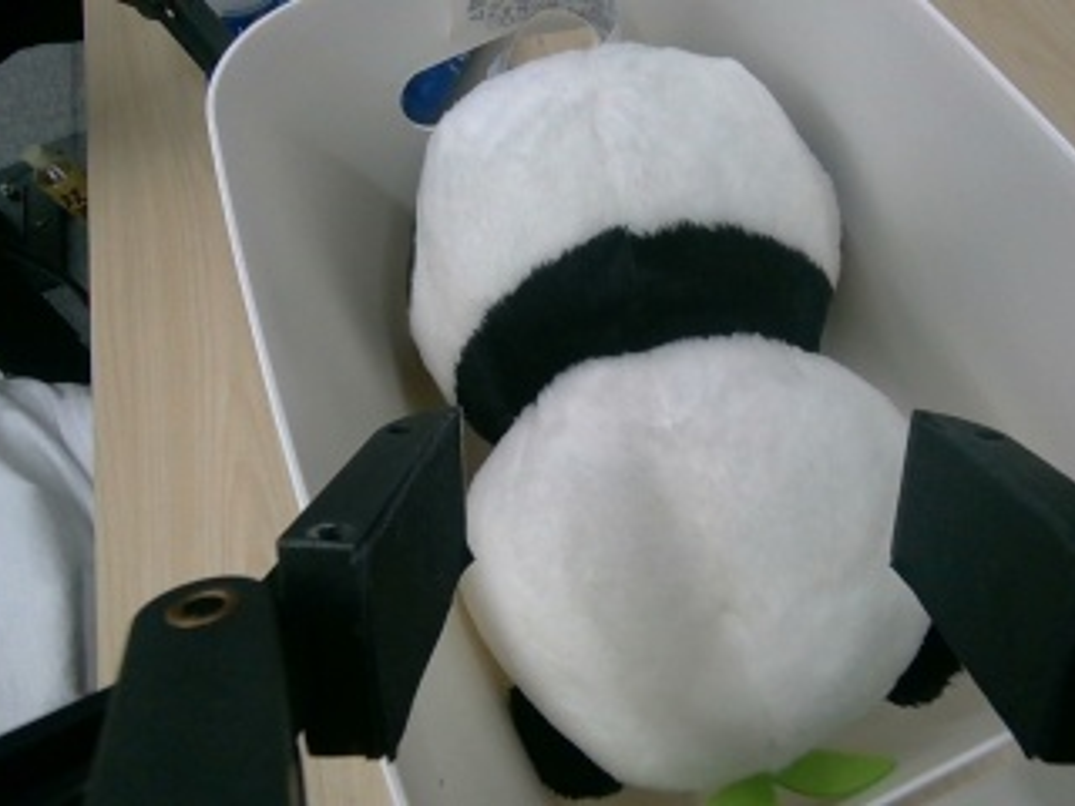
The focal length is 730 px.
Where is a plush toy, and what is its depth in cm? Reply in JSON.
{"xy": [703, 622], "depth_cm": 16.9}
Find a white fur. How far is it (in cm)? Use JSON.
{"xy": [629, 136], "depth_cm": 20.1}
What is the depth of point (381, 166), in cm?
26.4
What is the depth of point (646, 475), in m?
0.174
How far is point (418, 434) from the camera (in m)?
0.092
